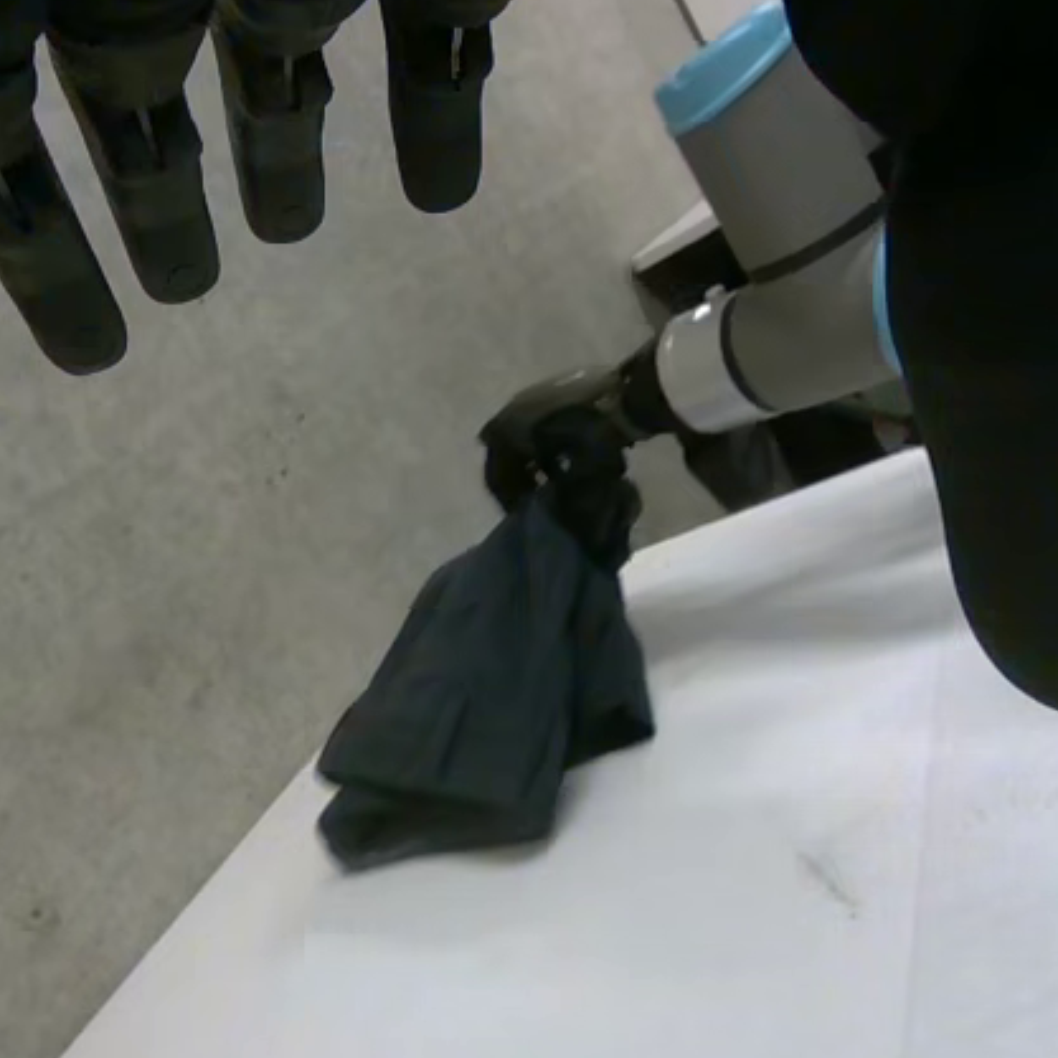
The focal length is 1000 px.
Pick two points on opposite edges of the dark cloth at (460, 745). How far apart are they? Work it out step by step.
True span ≈ 25.3 cm
Edge pixels: (350, 870), (618, 569)
Span in pixels = √((618 − 350)² + (870 − 569)²) = 403 px
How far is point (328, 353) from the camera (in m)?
1.06
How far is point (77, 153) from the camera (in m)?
0.87
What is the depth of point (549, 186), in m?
1.59
